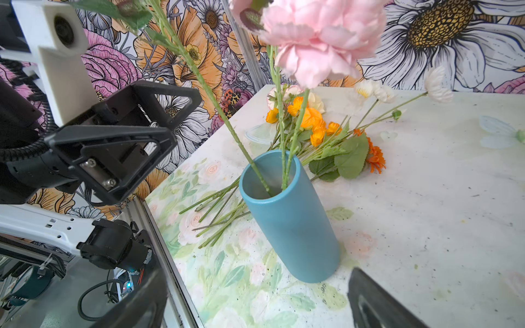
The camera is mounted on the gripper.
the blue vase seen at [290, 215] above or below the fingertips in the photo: above
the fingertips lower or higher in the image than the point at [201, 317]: higher
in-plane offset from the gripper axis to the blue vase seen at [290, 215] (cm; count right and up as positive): +3.6, -3.1
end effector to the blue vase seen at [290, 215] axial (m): 0.086
